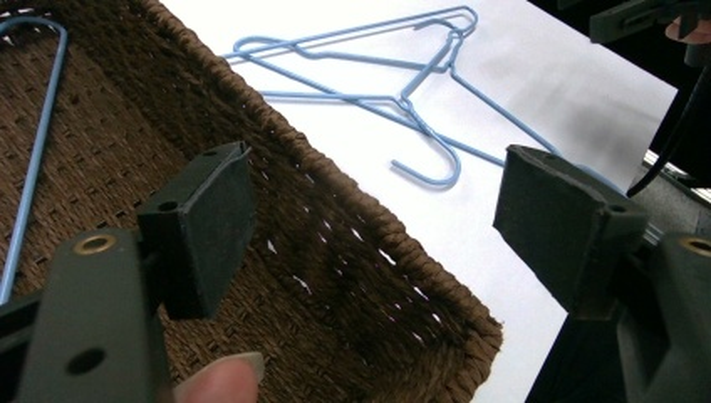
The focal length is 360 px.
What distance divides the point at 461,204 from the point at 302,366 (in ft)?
0.572

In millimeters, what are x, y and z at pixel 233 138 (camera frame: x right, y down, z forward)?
(-56, -29, 170)

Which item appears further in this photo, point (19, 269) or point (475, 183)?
point (475, 183)

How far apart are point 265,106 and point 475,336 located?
0.361 ft

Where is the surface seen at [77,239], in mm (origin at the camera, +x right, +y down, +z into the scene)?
(-54, 8, 71)

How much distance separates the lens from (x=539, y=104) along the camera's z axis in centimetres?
39.3

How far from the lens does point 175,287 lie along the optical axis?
77 mm

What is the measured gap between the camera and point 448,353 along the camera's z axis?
0.120 meters

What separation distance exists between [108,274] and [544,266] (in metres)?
0.096

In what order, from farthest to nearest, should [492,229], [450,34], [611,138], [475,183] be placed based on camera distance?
[450,34] > [611,138] > [475,183] > [492,229]

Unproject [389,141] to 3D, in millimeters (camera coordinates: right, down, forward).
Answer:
(31, -51, 313)

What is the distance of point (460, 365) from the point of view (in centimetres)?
10.7

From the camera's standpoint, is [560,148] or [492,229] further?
[560,148]

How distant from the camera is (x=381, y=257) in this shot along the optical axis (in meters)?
0.131

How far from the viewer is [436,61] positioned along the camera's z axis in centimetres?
39.3

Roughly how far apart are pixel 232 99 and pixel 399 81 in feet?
0.811

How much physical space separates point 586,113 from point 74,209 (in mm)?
477

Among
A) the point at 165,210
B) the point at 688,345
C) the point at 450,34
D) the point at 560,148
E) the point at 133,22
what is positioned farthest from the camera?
the point at 450,34

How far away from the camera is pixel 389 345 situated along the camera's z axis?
16.7cm

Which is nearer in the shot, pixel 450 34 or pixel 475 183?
pixel 475 183

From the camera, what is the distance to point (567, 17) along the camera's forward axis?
0.541m

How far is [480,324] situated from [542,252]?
0.031 metres

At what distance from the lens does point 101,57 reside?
27.2cm
